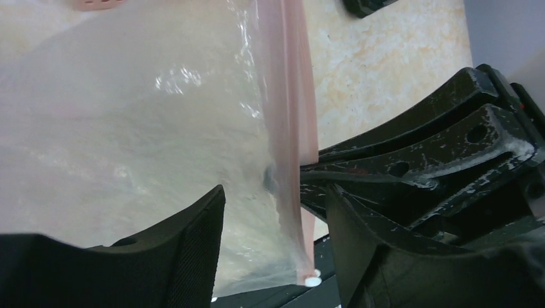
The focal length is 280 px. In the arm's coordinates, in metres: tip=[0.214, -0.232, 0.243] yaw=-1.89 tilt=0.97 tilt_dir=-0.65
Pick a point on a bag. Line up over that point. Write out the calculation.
Bag: pixel (157, 106)
Spot straight below the gripper: (198, 172)
Offset right in the picture ≈ -0.049 m
Offset up in the picture ≈ 0.081 m
Picture right, in the arm's axes = (cos(yaw), sin(yaw)) = (cos(-1.89), sin(-1.89)) = (-0.314, -0.949)
Picture up, in the arm's axes = (-sin(yaw), cos(yaw)) = (0.949, -0.314)
Move = offset right × picture right + offset up × picture up = -0.049 × (-0.314, -0.949) + 0.081 × (0.949, -0.314) = (0.092, 0.021) m
New position = tip + move = (0.214, -0.232) + (0.092, 0.021) = (0.306, -0.211) m
Distance to move = √(0.092² + 0.021²) = 0.094 m
Lined up to begin with (within 0.02 m)? 0.094 ≥ 0.02, so no
